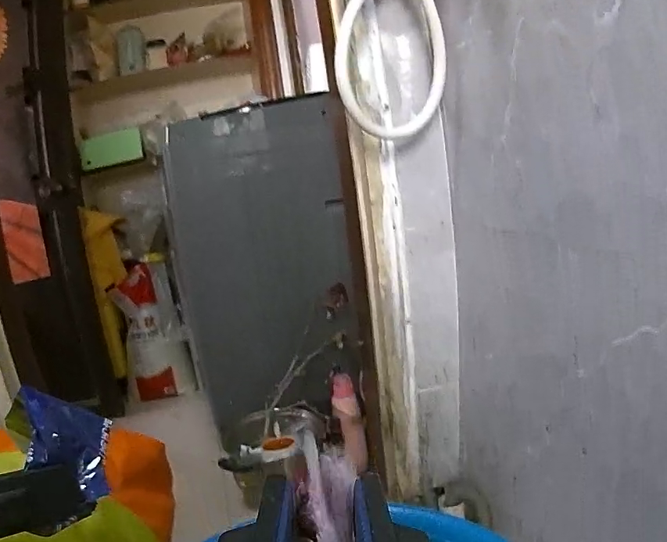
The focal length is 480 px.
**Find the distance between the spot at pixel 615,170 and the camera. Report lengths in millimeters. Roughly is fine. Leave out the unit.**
445

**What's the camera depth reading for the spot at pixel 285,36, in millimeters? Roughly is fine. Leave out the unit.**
1809

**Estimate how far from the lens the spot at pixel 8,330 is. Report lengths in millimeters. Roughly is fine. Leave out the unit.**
727

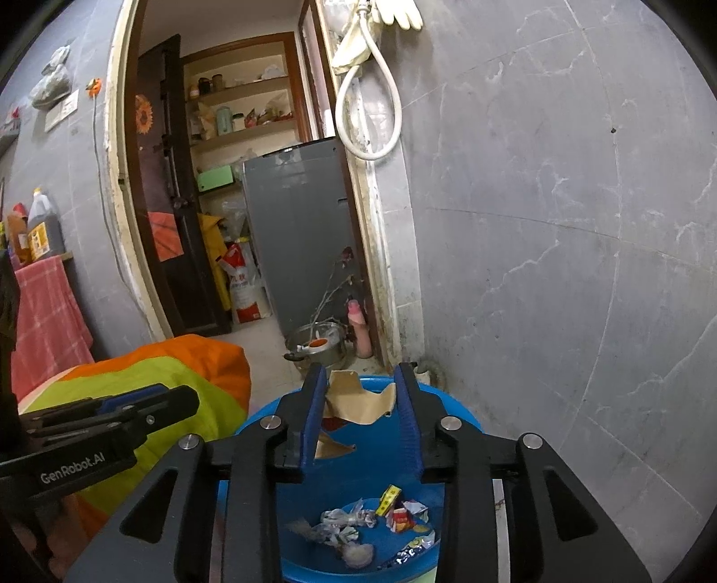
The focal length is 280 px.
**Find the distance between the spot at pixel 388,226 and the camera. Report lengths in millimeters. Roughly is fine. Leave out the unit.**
780

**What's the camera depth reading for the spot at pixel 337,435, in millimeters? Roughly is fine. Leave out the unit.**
358

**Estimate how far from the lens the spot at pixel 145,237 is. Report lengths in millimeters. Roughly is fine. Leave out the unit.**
649

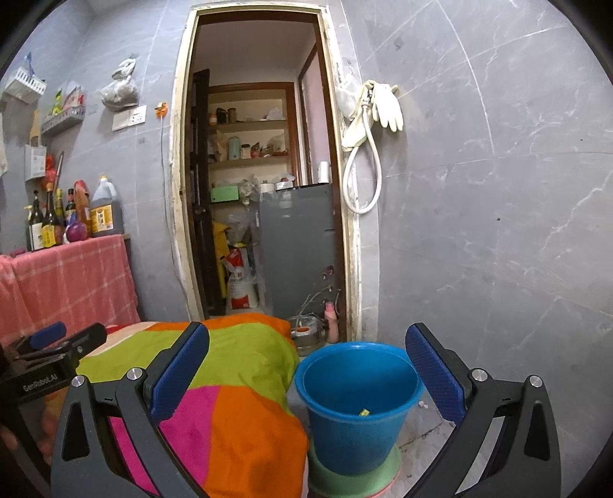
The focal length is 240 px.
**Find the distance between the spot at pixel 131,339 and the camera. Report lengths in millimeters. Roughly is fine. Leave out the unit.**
405

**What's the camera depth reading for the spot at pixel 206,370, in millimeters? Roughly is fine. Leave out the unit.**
325

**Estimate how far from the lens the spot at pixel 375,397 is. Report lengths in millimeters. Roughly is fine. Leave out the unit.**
533

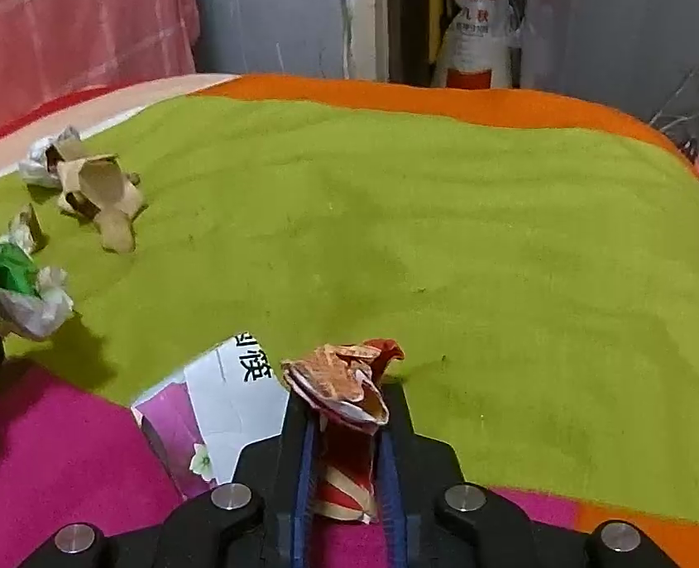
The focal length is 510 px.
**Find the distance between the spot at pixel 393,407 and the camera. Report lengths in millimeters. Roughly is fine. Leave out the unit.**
107

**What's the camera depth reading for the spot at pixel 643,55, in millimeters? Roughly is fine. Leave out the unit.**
863

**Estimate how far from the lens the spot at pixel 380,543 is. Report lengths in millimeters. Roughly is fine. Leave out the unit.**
99

